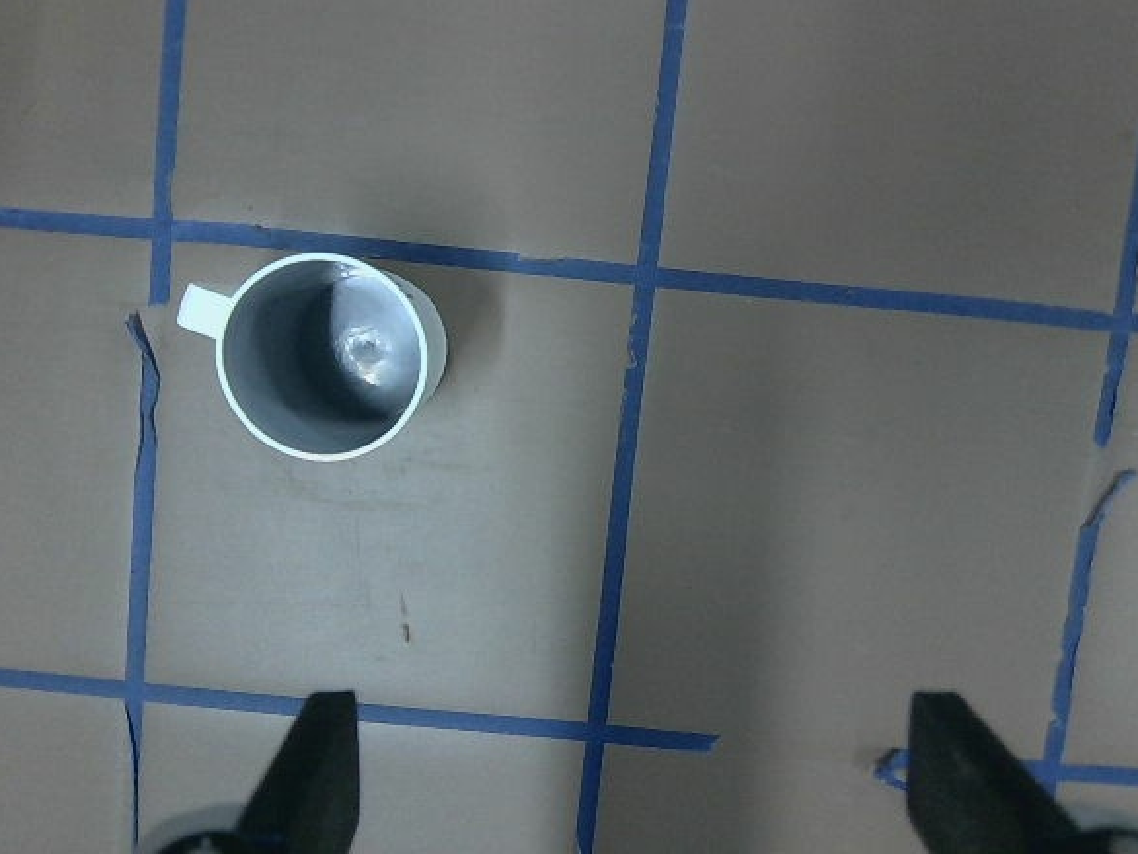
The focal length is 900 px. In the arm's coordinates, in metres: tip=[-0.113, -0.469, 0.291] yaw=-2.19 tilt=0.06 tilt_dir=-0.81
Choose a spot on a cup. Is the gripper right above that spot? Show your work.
Cup: pixel (328, 346)
Going straight down, the gripper lands at: (579, 471)
Gap right in the picture: about -0.124 m
Gap up in the picture: about 0.066 m
Picture right, in the arm's axes = (cos(yaw), sin(yaw)) = (cos(-2.19), sin(-2.19)) = (-0.580, -0.814)
Picture up, in the arm's axes = (-sin(yaw), cos(yaw)) = (0.814, -0.580)
Move = gap right * picture right + gap up * picture up = -0.124 * (-0.580, -0.814) + 0.066 * (0.814, -0.580) = (0.126, 0.063) m
New position = tip + move = (-0.113, -0.469) + (0.126, 0.063) = (0.013, -0.406) m
Distance to move = sqrt(0.126^2 + 0.063^2) = 0.141 m
Lined up (within 0.02 m)? 0.141 >= 0.02, so no
